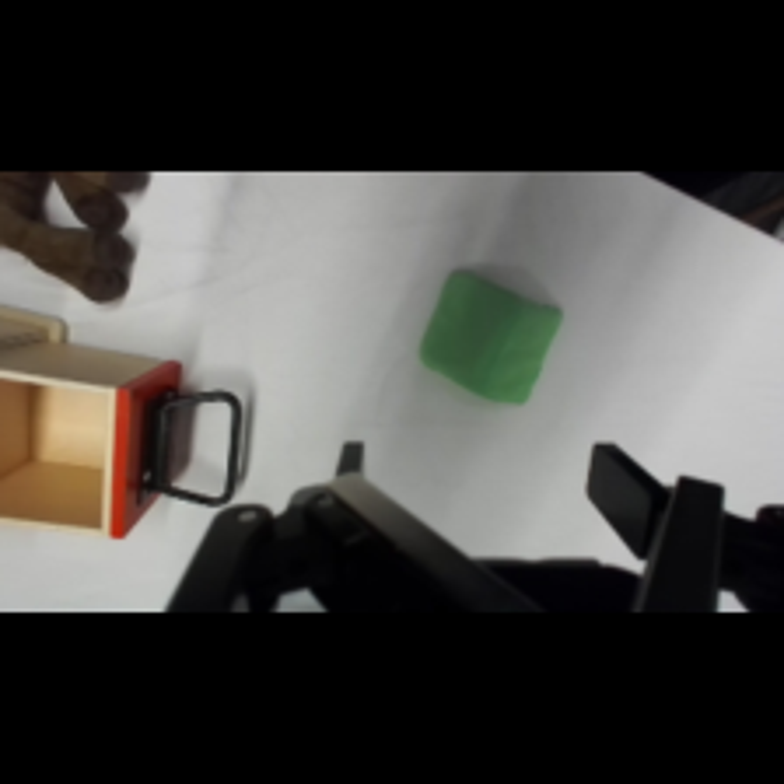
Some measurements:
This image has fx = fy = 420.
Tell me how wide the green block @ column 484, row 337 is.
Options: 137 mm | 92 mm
92 mm
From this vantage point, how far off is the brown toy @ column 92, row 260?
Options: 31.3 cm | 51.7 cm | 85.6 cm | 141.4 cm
31.3 cm
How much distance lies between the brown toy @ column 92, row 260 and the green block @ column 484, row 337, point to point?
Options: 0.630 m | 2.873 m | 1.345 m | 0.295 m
0.295 m
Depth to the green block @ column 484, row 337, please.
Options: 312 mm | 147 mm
312 mm
